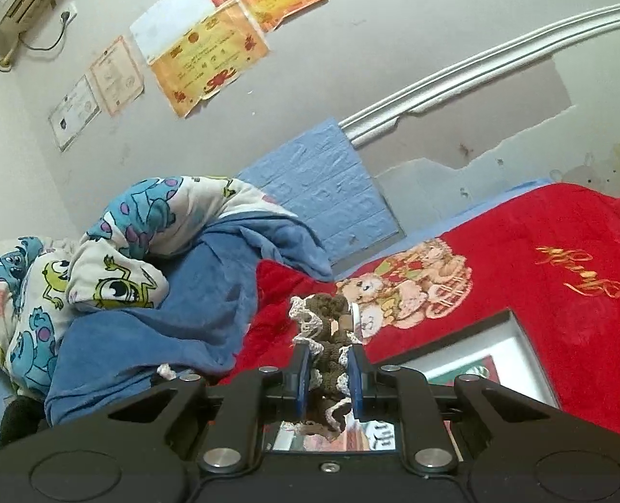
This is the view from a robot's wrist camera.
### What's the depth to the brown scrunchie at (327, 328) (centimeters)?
approx. 15.0 centimeters

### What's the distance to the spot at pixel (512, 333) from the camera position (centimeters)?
approx. 35.2 centimeters

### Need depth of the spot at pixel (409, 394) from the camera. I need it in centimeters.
approx. 8.1 centimeters

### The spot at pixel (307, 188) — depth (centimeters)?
approx. 107.2 centimeters

